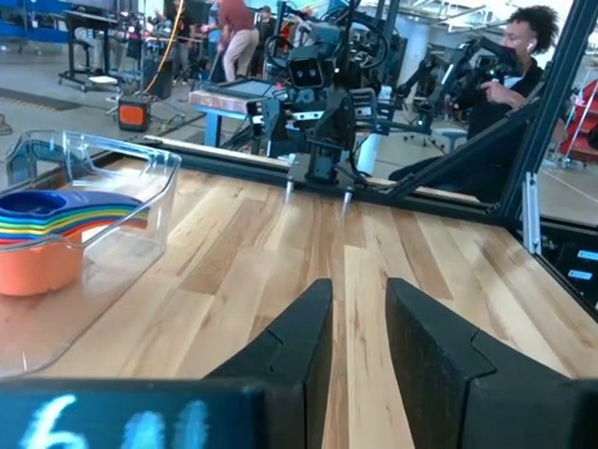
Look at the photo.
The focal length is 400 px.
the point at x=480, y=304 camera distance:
46.7 cm.
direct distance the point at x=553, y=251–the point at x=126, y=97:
387.6 cm.
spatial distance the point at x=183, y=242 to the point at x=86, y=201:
13.6 cm.
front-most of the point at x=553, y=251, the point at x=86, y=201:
The point at x=86, y=201.
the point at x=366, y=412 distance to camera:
29.9 cm.
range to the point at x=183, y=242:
50.5 cm.
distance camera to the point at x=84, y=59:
467.3 cm.
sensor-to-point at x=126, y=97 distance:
380.2 cm.
